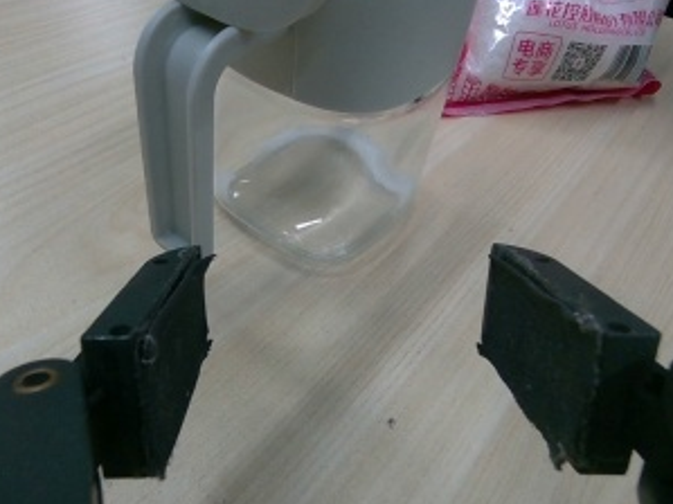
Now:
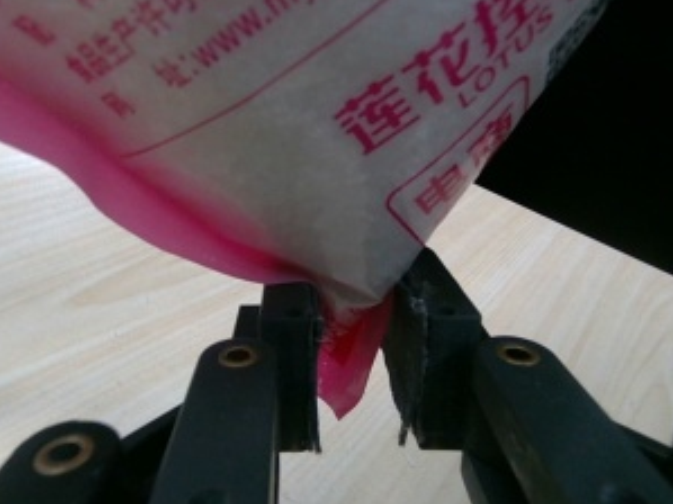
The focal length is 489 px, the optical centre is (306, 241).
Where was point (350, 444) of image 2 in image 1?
[581, 151]
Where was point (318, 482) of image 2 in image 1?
[570, 166]
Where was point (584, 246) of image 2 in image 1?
out of view
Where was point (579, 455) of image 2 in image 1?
on the gripper
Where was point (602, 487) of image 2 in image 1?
on the gripper
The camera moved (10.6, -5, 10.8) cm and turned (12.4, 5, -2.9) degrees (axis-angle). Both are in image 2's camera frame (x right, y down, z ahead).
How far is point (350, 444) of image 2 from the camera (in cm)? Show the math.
Same point in image 1: (581, 151)
Lens distortion: small
Without the rotation = (581, 151) rotated by (-12.4, -5, 2.9) degrees = (526, 272)
Shift in x = 526 - 350 = 176 px
Pixels from centre = 526 - 306 = 220 px
Depth = (focal length × move right - pixels from centre × move ahead) / shift = (489 × 10.6 - 220 × 10.8) / 176 = (5183.4 - 2376) / 176 = 2807.4 / 176 = 16.0 cm
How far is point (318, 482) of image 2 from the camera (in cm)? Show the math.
Same point in image 1: (570, 166)
Lens distortion: small
Without the rotation = (570, 166) rotated by (-12.4, -5, 2.9) degrees = (516, 285)
Shift in x = 516 - 318 = 198 px
Pixels from centre = 516 - 306 = 210 px
Depth = (focal length × move right - pixels from centre × move ahead) / shift = (489 × 10.6 - 210 × 10.8) / 198 = (5183.4 - 2268) / 198 = 2915.4 / 198 = 14.7 cm
